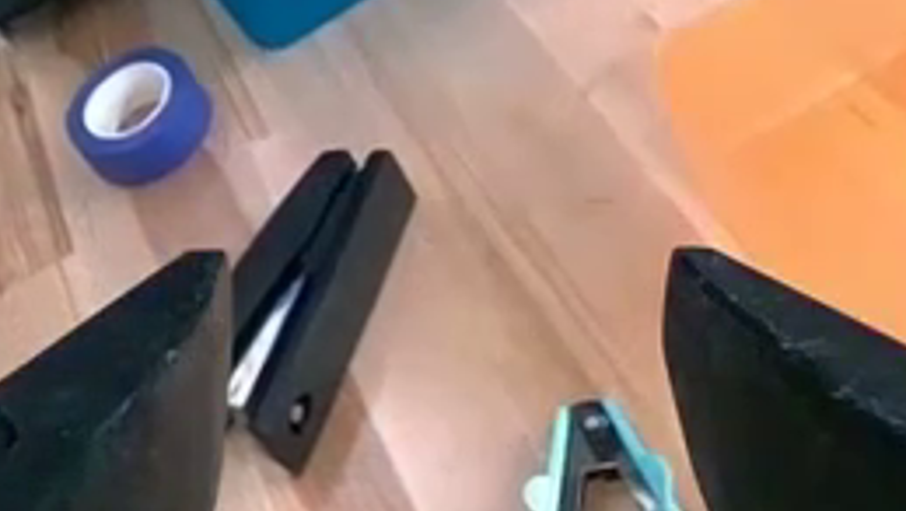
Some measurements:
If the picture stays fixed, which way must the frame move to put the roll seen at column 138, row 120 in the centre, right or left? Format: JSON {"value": "left"}
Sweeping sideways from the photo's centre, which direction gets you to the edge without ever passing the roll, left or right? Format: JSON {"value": "right"}
